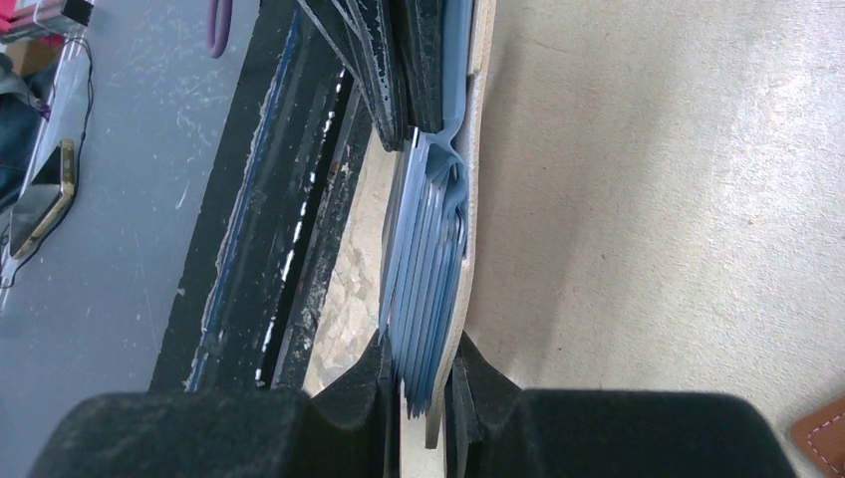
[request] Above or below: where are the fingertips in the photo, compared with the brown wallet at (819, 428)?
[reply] Above.
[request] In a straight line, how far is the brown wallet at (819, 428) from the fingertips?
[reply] 11.6 cm.
